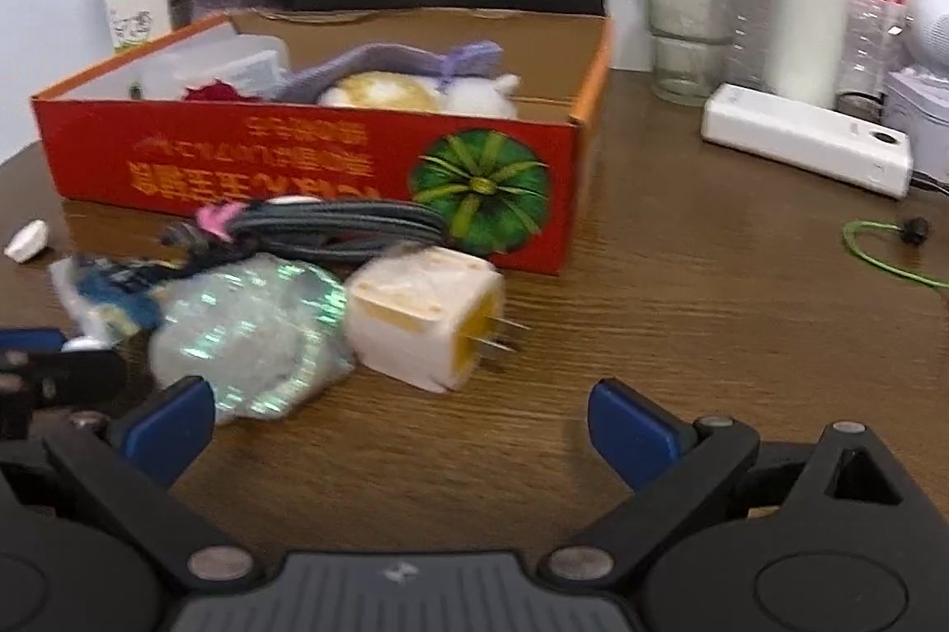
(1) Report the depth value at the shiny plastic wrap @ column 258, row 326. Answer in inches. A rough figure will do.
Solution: About 7 inches.
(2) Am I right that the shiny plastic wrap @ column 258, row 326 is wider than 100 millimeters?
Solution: No.
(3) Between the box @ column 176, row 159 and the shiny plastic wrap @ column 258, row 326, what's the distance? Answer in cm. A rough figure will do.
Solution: About 16 centimeters.
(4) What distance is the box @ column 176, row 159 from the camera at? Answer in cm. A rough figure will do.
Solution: About 30 centimeters.
